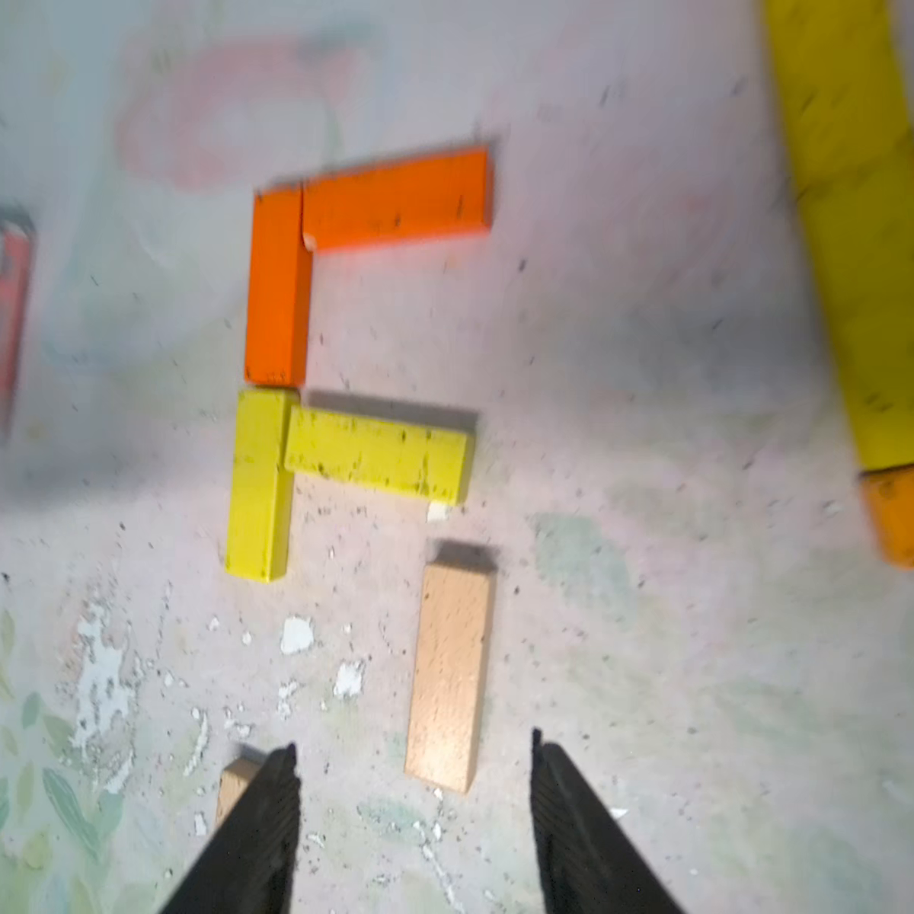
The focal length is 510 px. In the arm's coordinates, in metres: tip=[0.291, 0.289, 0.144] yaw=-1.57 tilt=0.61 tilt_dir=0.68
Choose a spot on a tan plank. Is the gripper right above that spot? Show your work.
Tan plank: at (458, 592)
Where the gripper would land: (530, 599)
Error right in the image ~ -0.028 m
Error up in the image ~ 0.002 m
Image right, in the arm's axes = (cos(yaw), sin(yaw)) = (cos(-1.57), sin(-1.57)) = (0.001, -1.000)
Image up, in the arm's axes = (-sin(yaw), cos(yaw)) = (1.000, 0.001)
Move = error right * image right + error up * image up = -0.028 * (0.001, -1.000) + 0.002 * (1.000, 0.001) = (0.002, 0.028) m
Goal = tip + move = (0.291, 0.289) + (0.002, 0.028) = (0.293, 0.317) m
Length of the move = sqrt(0.002**2 + 0.028**2) = 0.028 m
Lined up (within 0.02 m)? 0.028 >= 0.02, so no
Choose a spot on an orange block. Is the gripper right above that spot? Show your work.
Orange block: at (422, 198)
Where the gripper would land: (530, 599)
Error right in the image ~ -0.044 m
Error up in the image ~ 0.161 m
Image right, in the arm's axes = (cos(yaw), sin(yaw)) = (cos(-1.57), sin(-1.57)) = (0.001, -1.000)
Image up, in the arm's axes = (-sin(yaw), cos(yaw)) = (1.000, 0.001)
Move = error right * image right + error up * image up = -0.044 * (0.001, -1.000) + 0.161 * (1.000, 0.001) = (0.161, 0.044) m
Goal = tip + move = (0.291, 0.289) + (0.161, 0.044) = (0.452, 0.333) m
Length of the move = sqrt(0.161**2 + 0.044**2) = 0.167 m
Lined up (within 0.02 m)? 0.167 >= 0.02, so no
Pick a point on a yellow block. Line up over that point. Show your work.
Yellow block: at (402, 458)
Where the gripper would land: (530, 599)
Error right in the image ~ -0.053 m
Error up in the image ~ 0.055 m
Image right, in the arm's axes = (cos(yaw), sin(yaw)) = (cos(-1.57), sin(-1.57)) = (0.001, -1.000)
Image up, in the arm's axes = (-sin(yaw), cos(yaw)) = (1.000, 0.001)
Move = error right * image right + error up * image up = -0.053 * (0.001, -1.000) + 0.055 * (1.000, 0.001) = (0.055, 0.053) m
Goal = tip + move = (0.291, 0.289) + (0.055, 0.053) = (0.346, 0.342) m
Length of the move = sqrt(0.055**2 + 0.053**2) = 0.076 m
Lined up already (within 0.02 m)? 0.076 >= 0.02, so no
